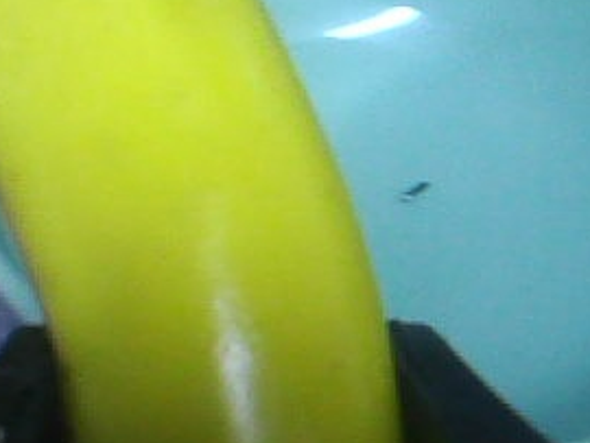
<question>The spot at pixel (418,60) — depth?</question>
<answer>12.0 inches</answer>
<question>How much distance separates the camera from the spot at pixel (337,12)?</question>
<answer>12.1 inches</answer>
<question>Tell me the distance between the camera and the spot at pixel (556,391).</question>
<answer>9.6 inches</answer>
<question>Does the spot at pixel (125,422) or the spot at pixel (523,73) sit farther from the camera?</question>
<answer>the spot at pixel (523,73)</answer>
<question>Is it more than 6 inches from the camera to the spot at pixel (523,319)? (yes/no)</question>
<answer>yes</answer>
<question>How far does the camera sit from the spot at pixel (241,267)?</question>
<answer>3.8 inches</answer>
